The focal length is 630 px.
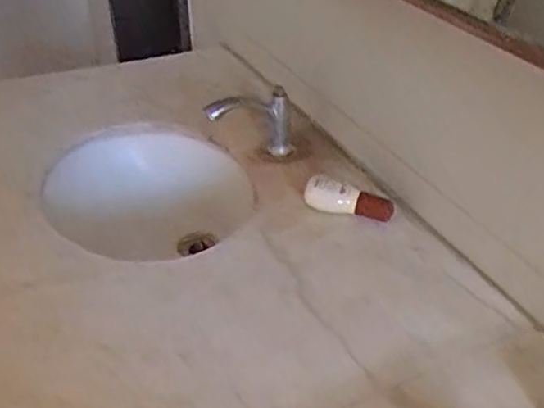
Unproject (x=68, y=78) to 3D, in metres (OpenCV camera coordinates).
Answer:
(-0.487, -0.301, 1.526)

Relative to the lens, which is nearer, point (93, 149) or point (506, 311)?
point (506, 311)

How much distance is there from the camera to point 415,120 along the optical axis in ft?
3.538

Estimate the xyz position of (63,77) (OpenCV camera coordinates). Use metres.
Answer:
(-0.496, -0.301, 1.517)

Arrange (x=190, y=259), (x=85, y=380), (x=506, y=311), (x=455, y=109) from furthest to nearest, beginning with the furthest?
(x=455, y=109) > (x=190, y=259) > (x=506, y=311) > (x=85, y=380)

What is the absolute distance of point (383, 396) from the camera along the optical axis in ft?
2.082

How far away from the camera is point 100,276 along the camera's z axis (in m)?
0.772

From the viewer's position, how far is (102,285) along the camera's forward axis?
755 millimetres

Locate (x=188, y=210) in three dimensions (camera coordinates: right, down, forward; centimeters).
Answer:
(-15.4, 1.1, 116.6)

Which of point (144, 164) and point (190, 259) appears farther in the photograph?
point (144, 164)

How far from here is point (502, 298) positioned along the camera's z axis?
0.742 metres

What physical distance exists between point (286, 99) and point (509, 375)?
21.91 inches

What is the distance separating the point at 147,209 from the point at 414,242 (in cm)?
52.9

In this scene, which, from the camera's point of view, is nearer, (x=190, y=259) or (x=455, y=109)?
(x=190, y=259)

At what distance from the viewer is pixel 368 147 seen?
1.145 metres

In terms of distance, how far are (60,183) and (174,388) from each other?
1.926ft

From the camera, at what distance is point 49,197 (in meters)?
1.108

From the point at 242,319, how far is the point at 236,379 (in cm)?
8.1

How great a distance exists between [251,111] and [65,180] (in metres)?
0.351

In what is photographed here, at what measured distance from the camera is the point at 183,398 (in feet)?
2.084

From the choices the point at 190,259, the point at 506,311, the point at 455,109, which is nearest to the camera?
the point at 506,311

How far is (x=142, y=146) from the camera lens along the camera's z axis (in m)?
1.134

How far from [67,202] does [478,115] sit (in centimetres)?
72.1
